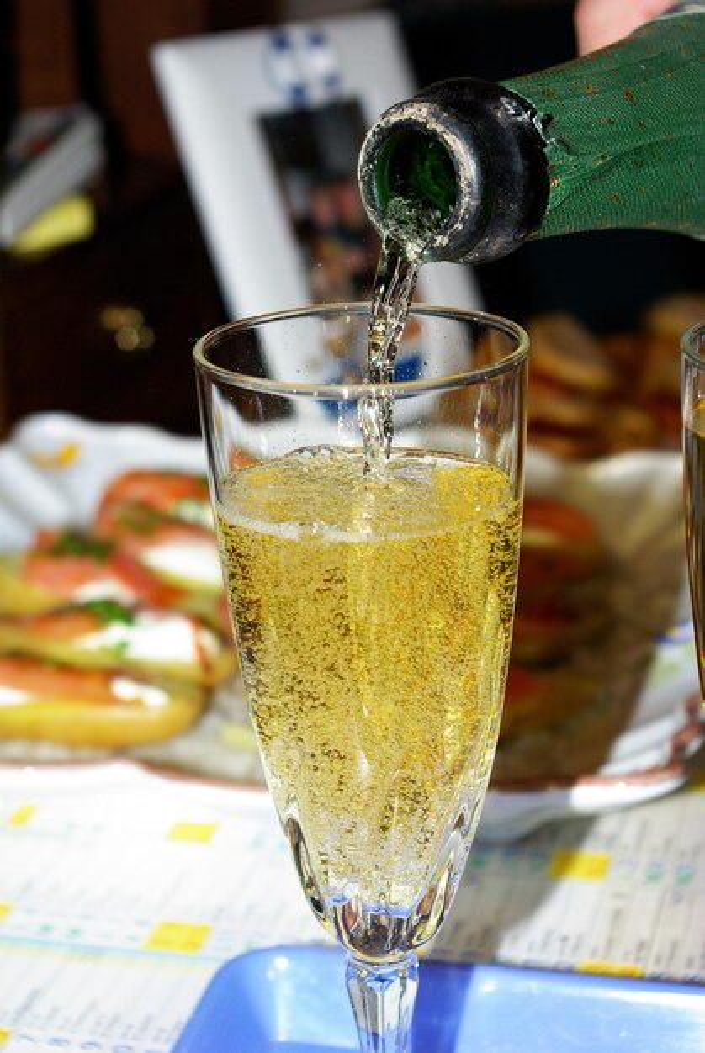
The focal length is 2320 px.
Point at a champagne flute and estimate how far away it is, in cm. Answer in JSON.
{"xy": [372, 608], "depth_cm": 42.3}
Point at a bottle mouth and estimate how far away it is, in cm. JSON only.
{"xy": [423, 174], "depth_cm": 43.0}
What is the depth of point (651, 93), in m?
0.456
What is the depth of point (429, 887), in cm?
45.7
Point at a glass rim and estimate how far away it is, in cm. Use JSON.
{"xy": [362, 387], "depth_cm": 41.7}
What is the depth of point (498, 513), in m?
0.433
